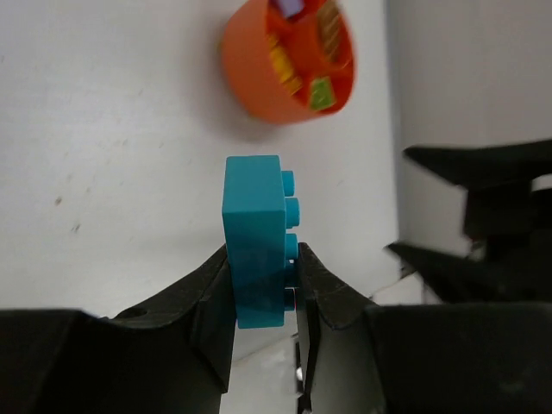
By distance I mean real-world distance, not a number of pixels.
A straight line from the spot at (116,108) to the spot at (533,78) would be 0.64 metres long.
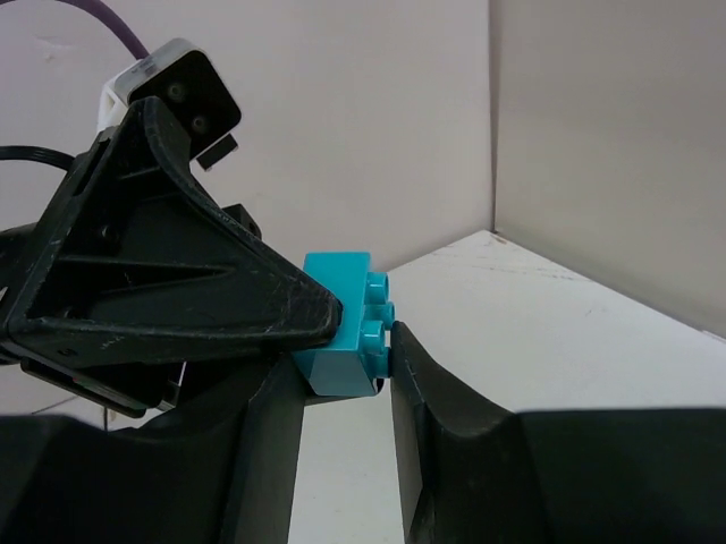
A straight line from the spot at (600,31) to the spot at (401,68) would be 0.27 metres long.
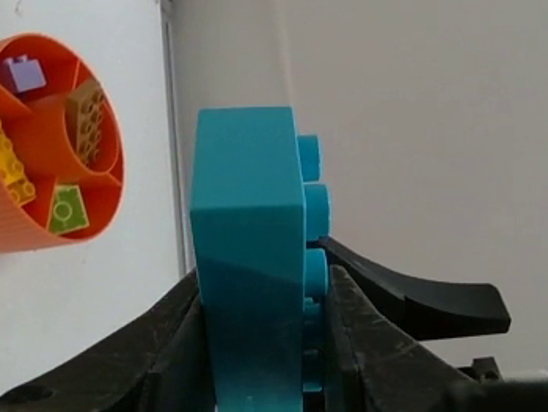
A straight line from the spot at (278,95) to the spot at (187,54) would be 0.16 metres long.
